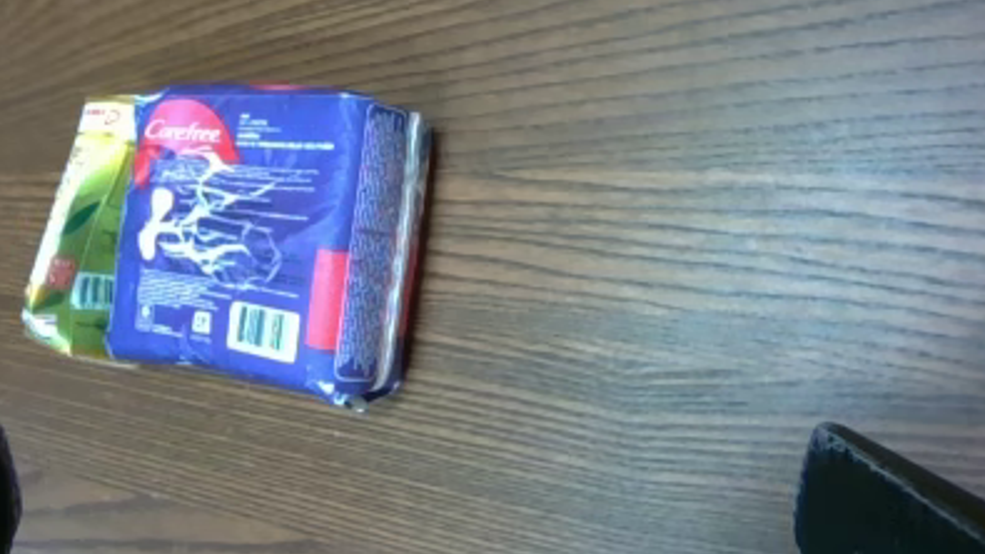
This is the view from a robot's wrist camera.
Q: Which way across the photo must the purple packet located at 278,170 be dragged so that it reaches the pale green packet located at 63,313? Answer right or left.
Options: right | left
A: left
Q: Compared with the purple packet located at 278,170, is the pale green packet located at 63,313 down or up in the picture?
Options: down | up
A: down
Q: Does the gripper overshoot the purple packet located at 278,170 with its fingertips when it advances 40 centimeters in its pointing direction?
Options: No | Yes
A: Yes
